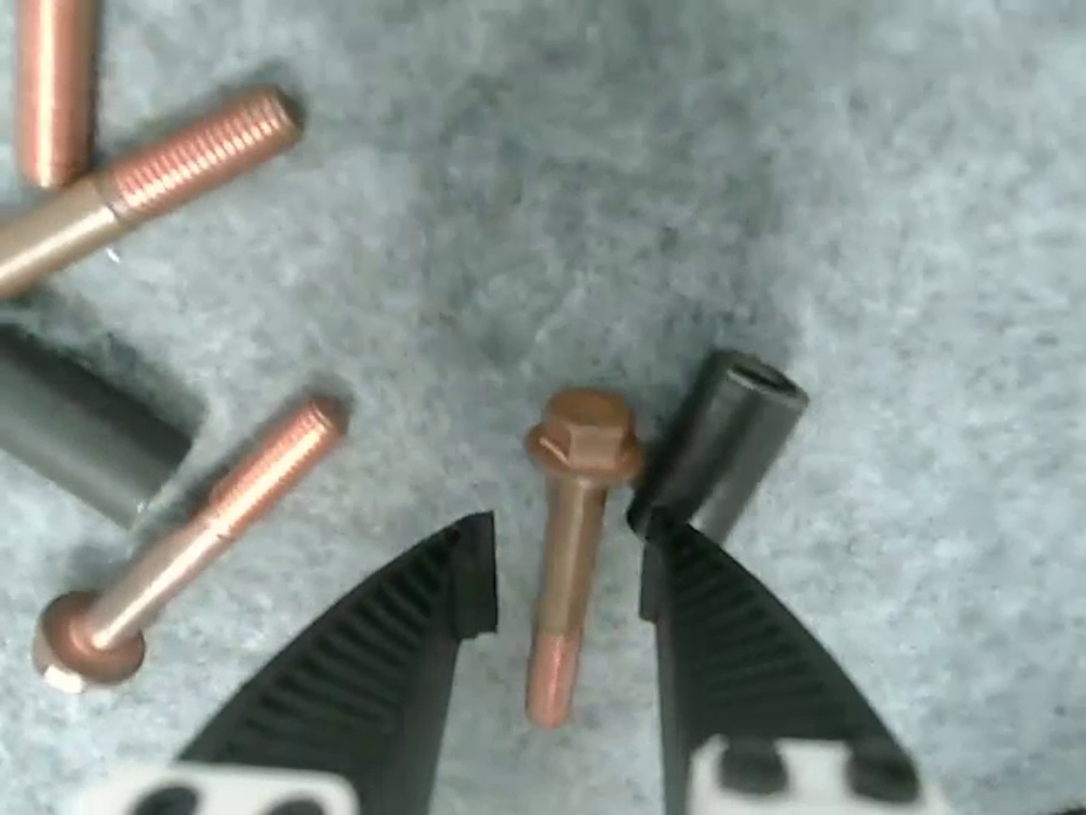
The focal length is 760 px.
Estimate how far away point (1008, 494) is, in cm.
14.6
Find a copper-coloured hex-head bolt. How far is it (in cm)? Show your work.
Position in the image: (89, 644)
Edge pixels: (43, 676), (322, 458)
Size in pixels = √((322 - 43)² + (676 - 458)²) = 354 px
Actual size ≈ 6.5 cm
Distance = focal length × actual size / size in pixels = 760 × 6.5 / 354 = 14.0 cm
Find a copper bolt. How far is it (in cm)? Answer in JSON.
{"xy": [156, 179], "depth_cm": 11.2}
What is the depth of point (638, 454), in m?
0.127
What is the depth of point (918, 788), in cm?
7.0
